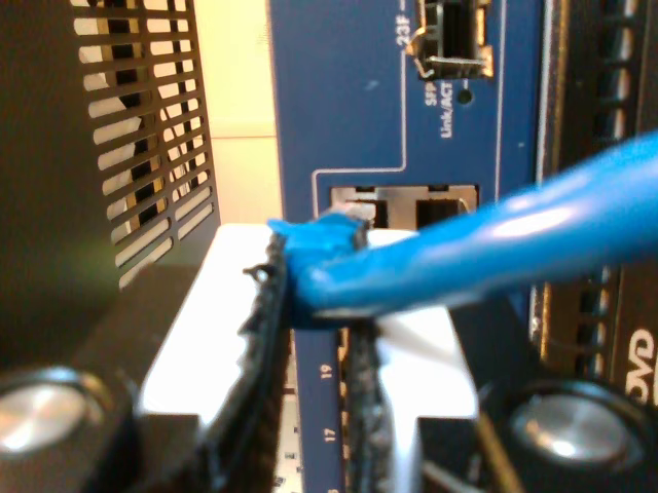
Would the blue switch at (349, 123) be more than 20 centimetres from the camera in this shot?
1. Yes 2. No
2
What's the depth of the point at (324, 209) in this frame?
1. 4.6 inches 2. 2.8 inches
1
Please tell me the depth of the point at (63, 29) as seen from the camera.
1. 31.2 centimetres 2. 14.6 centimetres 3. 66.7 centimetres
1
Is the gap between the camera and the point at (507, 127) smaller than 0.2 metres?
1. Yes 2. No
1
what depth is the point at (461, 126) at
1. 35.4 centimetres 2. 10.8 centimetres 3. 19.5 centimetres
2
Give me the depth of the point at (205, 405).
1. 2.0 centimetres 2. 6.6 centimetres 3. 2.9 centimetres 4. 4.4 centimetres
2
